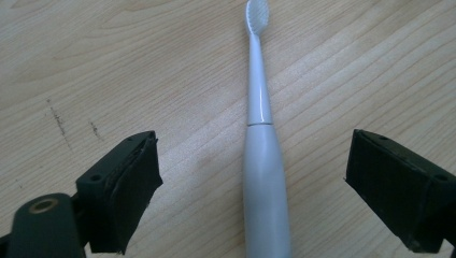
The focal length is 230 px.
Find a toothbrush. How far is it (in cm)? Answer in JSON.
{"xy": [268, 244], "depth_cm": 12.5}
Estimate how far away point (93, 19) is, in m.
0.171
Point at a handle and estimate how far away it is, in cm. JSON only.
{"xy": [265, 187], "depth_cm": 13.0}
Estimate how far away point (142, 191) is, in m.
0.083
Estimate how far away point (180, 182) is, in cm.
15.3
